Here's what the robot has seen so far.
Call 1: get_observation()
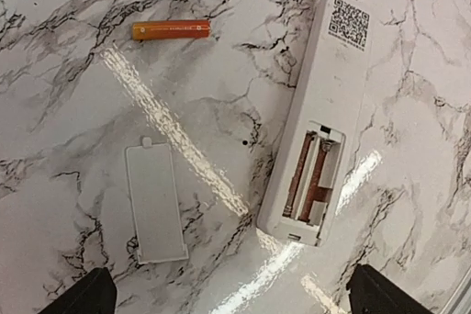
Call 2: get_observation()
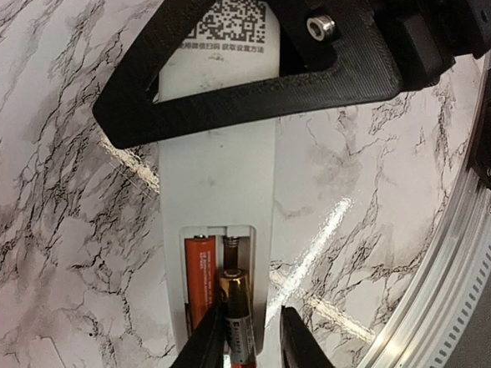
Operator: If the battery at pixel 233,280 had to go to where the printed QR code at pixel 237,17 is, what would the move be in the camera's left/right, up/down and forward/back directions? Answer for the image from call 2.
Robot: 0 inches to the right, 3 inches up, 1 inch back
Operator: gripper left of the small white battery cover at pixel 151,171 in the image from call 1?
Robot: no
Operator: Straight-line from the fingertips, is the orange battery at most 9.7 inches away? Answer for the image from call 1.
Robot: yes
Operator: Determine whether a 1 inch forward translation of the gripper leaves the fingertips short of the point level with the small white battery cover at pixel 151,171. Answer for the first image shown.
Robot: yes
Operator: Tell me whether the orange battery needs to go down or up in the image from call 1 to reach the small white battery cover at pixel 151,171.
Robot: down
